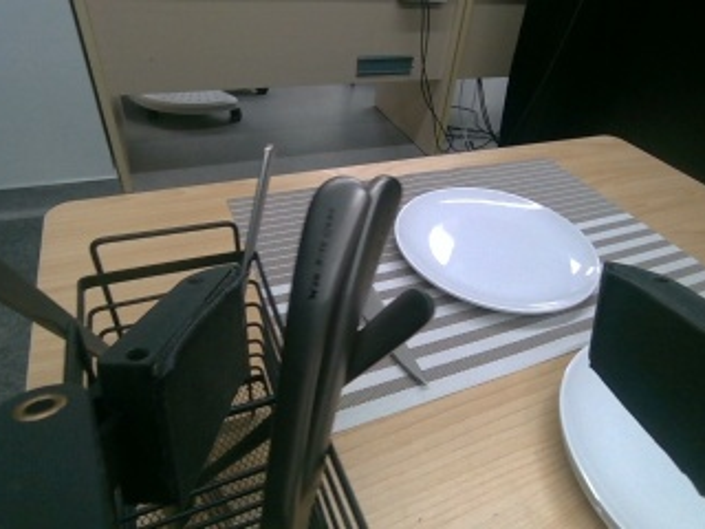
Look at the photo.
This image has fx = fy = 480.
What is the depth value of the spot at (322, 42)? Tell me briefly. Measured from the camera, the spot at (322, 42) is 150.2cm away.
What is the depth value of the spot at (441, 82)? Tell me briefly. Measured from the camera, the spot at (441, 82) is 174.7cm away.
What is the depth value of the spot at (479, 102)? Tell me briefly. Measured from the camera, the spot at (479, 102) is 200.0cm away.
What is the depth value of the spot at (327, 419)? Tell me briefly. Measured from the camera, the spot at (327, 419) is 15.8cm away.
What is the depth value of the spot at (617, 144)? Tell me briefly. Measured from the camera, the spot at (617, 144) is 72.6cm away.
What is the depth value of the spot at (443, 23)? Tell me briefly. Measured from the camera, the spot at (443, 23) is 160.1cm away.
